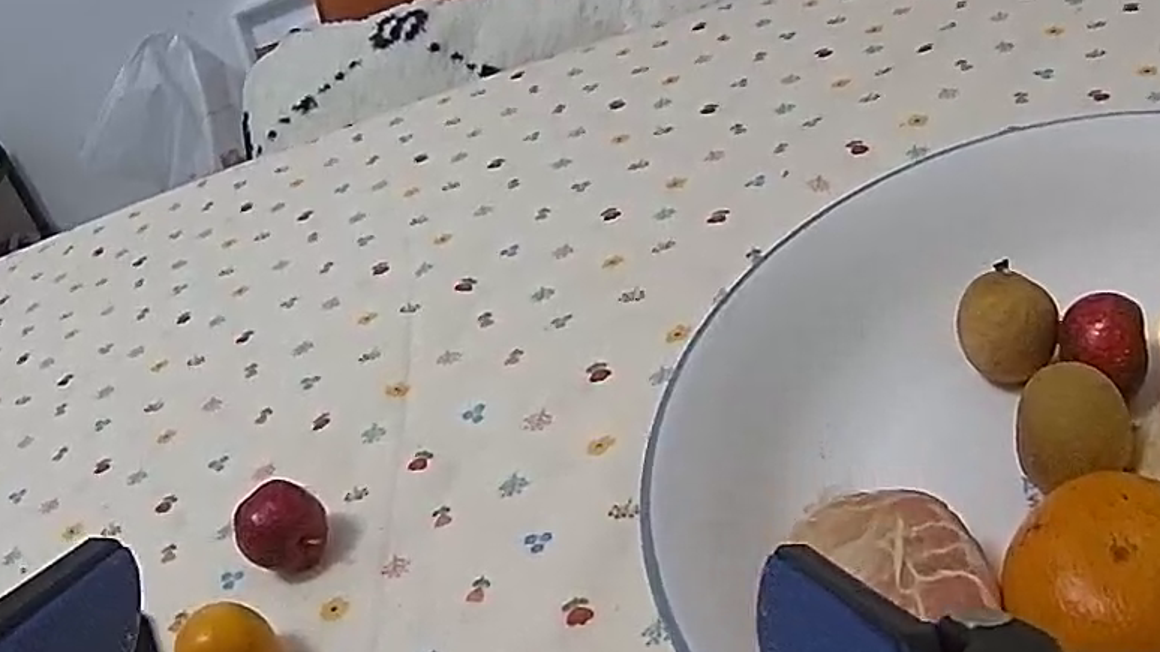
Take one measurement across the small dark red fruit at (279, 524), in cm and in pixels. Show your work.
Actual size ≈ 2.5 cm
Endpoints: (234, 513), (327, 537)
Apparent size = √((327 − 234)² + (537 − 513)²) = 96 px
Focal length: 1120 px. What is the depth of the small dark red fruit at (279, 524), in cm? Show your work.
Depth = focal length × actual size ÷ apparent size = 1120 × 2.5 ÷ 96 = 29.2 cm
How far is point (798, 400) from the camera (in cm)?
24.4
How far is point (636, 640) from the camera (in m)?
0.233
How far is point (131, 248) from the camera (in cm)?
53.2
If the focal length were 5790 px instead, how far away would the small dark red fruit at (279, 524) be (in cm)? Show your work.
Depth = focal length × actual size ÷ apparent size = 5790 × 2.5 ÷ 96 = 150.8 cm
